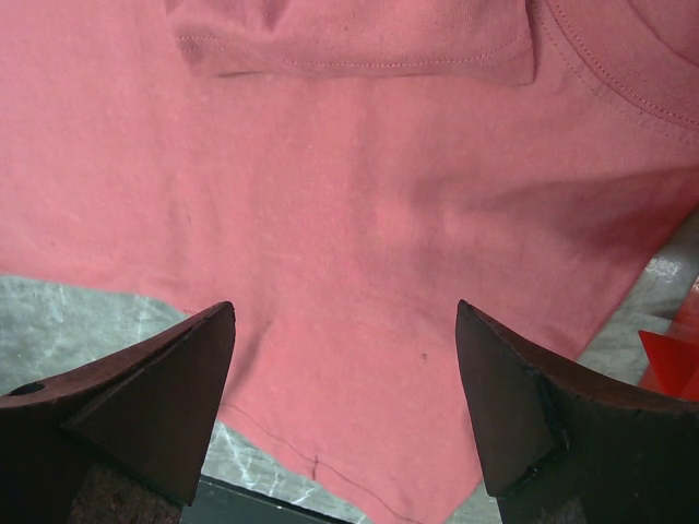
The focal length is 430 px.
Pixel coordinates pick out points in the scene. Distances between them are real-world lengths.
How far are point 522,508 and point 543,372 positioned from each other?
2.9cm

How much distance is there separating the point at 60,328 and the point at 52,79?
0.197m

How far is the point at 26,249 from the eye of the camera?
0.308 m

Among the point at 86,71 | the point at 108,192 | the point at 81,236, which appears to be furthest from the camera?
the point at 81,236

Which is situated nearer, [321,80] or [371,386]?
[321,80]

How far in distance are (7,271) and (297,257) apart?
254mm

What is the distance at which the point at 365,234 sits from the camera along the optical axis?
0.219 metres

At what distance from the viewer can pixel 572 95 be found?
165 millimetres

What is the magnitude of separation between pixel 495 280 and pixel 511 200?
40 millimetres

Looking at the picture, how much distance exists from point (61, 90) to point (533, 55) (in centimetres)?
24.8

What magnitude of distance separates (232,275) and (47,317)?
19.3 cm

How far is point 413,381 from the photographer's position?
0.248 metres

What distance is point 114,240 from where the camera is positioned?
0.277 m

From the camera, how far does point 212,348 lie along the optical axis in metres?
0.126

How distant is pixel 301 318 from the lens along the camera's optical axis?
25.4 cm

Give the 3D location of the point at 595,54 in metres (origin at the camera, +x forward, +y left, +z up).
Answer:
(0.157, -0.088, 0.076)

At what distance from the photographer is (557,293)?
199 millimetres

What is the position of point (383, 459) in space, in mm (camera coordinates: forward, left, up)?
(283, -17, -132)

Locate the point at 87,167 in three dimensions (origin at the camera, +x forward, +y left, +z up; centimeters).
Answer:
(25.8, 16.4, 5.6)

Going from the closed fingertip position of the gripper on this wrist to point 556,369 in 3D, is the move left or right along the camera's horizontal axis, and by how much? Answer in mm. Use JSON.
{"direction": "right", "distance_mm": 46}

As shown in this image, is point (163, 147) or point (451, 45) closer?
point (451, 45)

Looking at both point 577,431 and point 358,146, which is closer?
point 577,431

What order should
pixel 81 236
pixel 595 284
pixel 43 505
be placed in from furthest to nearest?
pixel 81 236
pixel 595 284
pixel 43 505

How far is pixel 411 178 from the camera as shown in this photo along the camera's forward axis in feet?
0.654

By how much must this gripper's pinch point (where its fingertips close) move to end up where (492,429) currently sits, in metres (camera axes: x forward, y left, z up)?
(-0.041, -0.039, -0.024)

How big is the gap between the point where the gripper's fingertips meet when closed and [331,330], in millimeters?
105

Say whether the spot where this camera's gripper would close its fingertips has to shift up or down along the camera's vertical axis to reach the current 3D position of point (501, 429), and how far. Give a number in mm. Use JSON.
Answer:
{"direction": "down", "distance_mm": 21}
